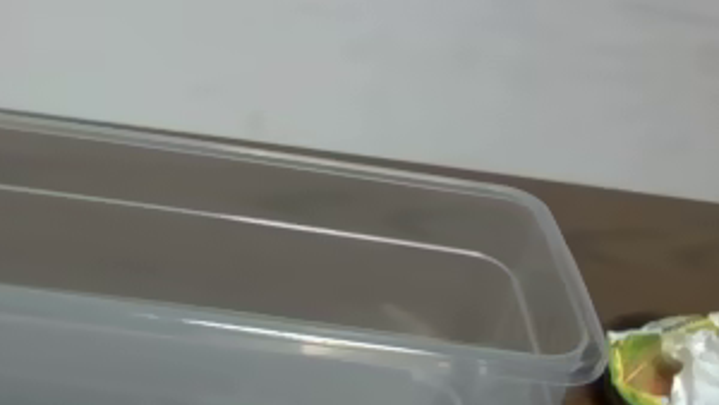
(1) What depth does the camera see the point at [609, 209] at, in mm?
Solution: Approximately 600 millimetres
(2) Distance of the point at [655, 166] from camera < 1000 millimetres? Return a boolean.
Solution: True
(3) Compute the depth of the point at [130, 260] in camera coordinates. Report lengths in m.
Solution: Approximately 0.364 metres
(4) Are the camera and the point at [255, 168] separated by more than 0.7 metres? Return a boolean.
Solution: False
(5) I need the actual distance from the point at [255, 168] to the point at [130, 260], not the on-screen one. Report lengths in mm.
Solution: Approximately 77 millimetres
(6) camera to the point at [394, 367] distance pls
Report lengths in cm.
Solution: Approximately 23.9 centimetres
